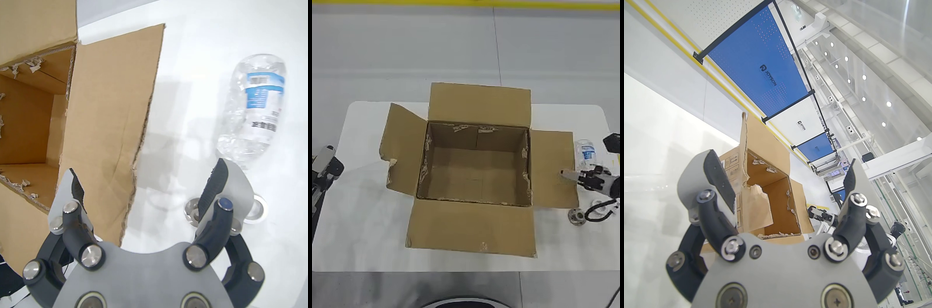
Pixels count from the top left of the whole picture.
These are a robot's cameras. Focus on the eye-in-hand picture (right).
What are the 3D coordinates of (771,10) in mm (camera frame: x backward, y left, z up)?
(-1513, 88, 1648)

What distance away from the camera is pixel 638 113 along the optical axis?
347 millimetres

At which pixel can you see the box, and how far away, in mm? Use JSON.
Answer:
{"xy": [770, 164], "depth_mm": 507}

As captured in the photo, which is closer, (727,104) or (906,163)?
(727,104)

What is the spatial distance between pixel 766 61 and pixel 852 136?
23.382 feet

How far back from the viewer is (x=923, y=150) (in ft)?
17.465

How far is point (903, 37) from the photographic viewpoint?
559.4cm

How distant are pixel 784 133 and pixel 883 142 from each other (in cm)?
680.3

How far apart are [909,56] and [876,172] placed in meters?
5.839

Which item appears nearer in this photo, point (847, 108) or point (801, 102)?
point (801, 102)

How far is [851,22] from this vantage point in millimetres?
7566

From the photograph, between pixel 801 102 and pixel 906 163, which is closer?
pixel 801 102

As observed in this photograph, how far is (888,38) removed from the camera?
629.2 centimetres

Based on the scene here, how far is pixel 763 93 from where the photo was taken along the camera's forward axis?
2.412 metres

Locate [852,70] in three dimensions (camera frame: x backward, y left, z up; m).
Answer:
(-7.945, -4.488, 5.009)

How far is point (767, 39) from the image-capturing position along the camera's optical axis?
1756mm

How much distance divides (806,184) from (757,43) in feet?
10.982

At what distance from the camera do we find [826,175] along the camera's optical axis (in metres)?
6.611
